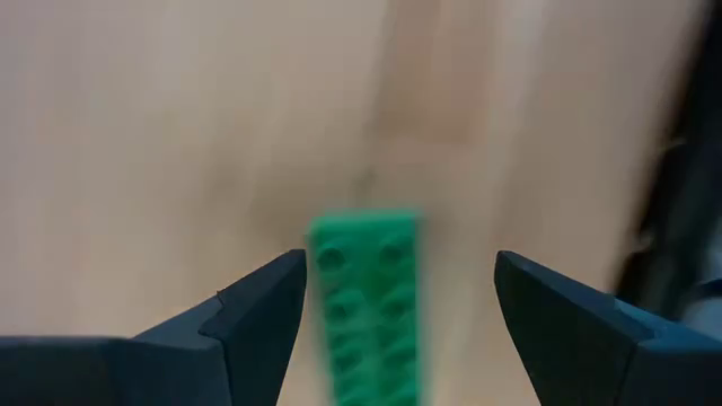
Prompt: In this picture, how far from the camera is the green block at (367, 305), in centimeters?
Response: 11.8

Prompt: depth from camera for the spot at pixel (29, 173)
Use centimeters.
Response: 12.4

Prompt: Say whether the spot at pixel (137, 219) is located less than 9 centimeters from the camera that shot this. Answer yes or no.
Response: No

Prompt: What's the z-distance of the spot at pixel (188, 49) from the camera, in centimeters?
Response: 11.7

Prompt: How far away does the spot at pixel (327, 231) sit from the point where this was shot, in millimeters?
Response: 113

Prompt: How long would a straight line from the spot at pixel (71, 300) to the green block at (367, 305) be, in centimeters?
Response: 11.2

